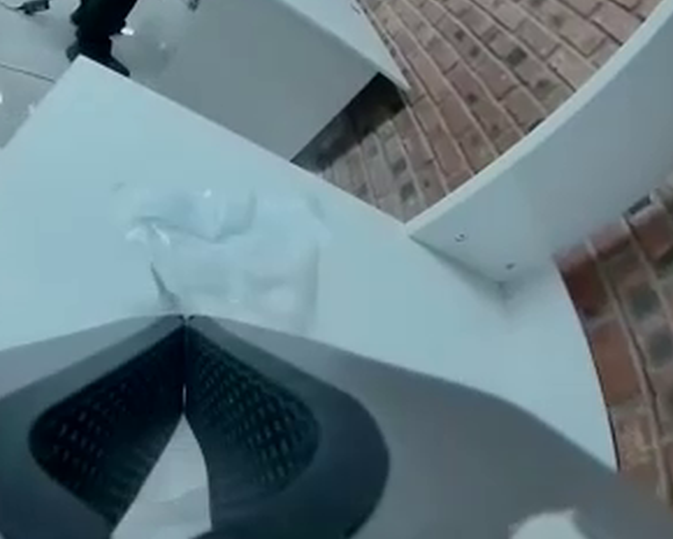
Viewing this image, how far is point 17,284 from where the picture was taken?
0.12 meters

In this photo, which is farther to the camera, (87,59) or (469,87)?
(469,87)

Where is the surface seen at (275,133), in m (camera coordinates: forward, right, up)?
(0.925, -0.154, 0.369)

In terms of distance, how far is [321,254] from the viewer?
0.29 meters

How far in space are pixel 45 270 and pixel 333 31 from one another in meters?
0.79

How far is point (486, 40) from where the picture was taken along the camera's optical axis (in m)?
0.72

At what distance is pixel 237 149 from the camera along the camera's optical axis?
0.865 ft

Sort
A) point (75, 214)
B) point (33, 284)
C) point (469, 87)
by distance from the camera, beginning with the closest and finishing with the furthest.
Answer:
point (33, 284) < point (75, 214) < point (469, 87)

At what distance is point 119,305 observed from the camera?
0.16 m

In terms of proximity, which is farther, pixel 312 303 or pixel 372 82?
pixel 372 82

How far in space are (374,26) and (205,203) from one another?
3.786 ft

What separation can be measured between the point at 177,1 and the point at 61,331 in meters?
2.29

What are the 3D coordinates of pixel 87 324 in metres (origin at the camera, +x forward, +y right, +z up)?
(0.143, -0.112, -0.034)

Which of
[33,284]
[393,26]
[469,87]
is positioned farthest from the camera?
[393,26]

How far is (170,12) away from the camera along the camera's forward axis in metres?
1.45

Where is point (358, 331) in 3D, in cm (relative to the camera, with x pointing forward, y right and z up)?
(28.3, 1.7, -4.5)

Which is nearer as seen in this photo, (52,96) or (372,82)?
(52,96)

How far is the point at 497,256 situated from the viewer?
0.47 meters

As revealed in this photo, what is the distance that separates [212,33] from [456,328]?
0.73m

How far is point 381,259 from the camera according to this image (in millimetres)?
344

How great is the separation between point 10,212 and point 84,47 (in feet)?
4.28

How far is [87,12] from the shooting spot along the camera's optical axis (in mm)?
789

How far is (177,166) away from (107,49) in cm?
126.4
